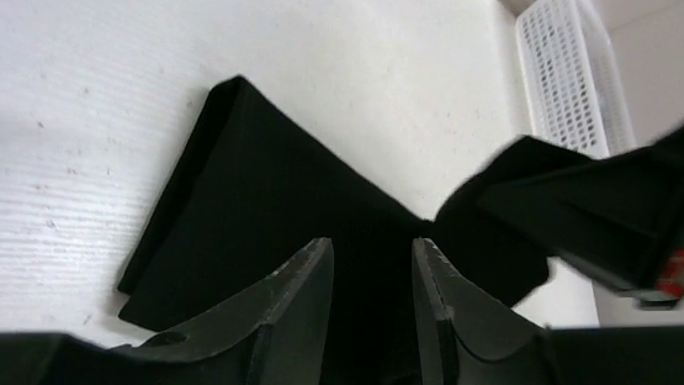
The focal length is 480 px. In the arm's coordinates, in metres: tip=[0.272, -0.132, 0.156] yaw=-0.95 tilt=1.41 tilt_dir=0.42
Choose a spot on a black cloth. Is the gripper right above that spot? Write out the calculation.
Black cloth: pixel (255, 188)
Where the gripper would land: (155, 308)
Offset right in the picture ~ 0.037 m
Offset up in the picture ~ 0.073 m
Picture right, in the arm's axes = (cos(yaw), sin(yaw)) = (cos(-0.95), sin(-0.95)) = (0.582, -0.813)
Picture up, in the arm's axes = (-sin(yaw), cos(yaw)) = (0.813, 0.582)
Move = offset right * picture right + offset up * picture up = 0.037 * (0.582, -0.813) + 0.073 * (0.813, 0.582) = (0.081, 0.012) m
Target = tip + move = (0.272, -0.132) + (0.081, 0.012) = (0.353, -0.120) m
Distance to move = sqrt(0.081**2 + 0.012**2) = 0.082 m
Lined up (within 0.02 m)? 0.082 >= 0.02, so no
